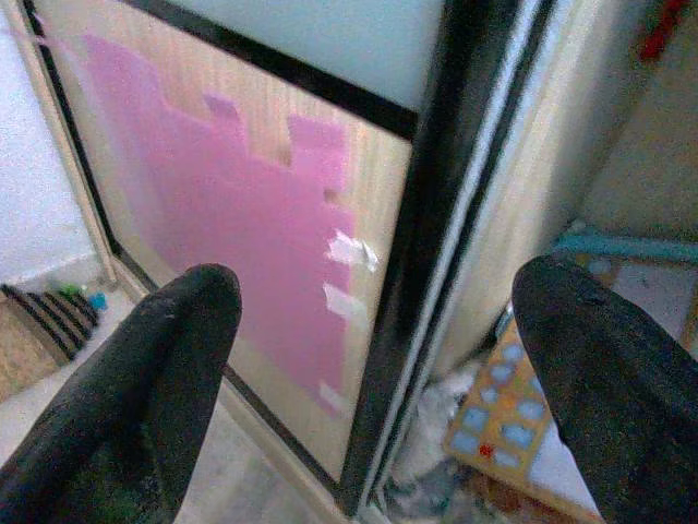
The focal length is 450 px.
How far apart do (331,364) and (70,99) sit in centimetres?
57.7

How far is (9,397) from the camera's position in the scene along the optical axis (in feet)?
2.715

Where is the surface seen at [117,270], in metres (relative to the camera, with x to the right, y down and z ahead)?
(-0.517, 0.021, 0.971)

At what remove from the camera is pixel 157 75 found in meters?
0.415

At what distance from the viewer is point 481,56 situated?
0.207 metres

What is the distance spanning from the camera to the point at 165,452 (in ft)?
0.213

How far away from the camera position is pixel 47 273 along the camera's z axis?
0.999 meters

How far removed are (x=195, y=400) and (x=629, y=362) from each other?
0.223 feet

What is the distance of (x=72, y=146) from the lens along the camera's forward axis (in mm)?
775

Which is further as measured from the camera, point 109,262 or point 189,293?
point 109,262

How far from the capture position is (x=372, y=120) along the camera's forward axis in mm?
261

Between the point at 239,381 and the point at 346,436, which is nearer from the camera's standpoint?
the point at 346,436

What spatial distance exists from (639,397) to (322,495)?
713 mm

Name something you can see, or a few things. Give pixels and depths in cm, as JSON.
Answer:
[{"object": "striped mat", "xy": [49, 305], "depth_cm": 94.3}]

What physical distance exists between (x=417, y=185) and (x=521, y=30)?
9.6cm

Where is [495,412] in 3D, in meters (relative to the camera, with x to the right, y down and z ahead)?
(0.176, 0.186, 0.546)

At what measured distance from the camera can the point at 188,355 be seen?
71mm

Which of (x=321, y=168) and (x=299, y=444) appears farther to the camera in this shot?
(x=299, y=444)
